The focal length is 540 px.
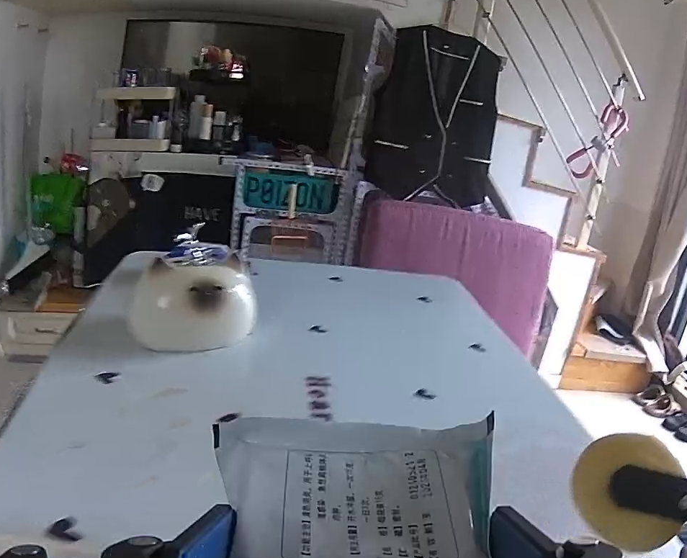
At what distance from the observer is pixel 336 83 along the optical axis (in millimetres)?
2258

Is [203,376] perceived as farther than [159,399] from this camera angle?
Yes

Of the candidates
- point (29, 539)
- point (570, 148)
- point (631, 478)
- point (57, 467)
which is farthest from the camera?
point (570, 148)

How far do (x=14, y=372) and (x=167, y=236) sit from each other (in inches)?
32.44

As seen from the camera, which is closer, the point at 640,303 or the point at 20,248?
the point at 20,248

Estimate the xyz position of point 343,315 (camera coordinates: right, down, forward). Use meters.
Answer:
(0.001, 0.058, 0.871)

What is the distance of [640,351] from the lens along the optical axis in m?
2.504

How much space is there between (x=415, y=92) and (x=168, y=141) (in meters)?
0.918

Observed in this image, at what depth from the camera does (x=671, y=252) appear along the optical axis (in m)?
2.502

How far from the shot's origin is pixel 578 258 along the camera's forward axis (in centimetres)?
219.7

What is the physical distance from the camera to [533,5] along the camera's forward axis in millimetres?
1844

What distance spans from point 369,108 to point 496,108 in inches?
19.36

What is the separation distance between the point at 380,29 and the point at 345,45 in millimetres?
448

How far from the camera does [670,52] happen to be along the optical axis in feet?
7.847

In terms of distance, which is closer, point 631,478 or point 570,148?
point 631,478

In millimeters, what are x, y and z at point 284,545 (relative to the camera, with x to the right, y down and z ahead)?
(-16, 67, 123)

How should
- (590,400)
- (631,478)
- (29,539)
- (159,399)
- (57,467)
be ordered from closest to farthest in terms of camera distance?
1. (631,478)
2. (29,539)
3. (57,467)
4. (159,399)
5. (590,400)

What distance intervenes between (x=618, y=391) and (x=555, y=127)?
139.0cm

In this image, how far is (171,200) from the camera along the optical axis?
196.8cm

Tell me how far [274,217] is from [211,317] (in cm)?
132.7

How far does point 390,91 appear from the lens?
72.51 inches

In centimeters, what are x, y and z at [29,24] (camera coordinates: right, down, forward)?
(-127.8, -112.9, 177.9)

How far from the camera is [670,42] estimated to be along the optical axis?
2375 mm
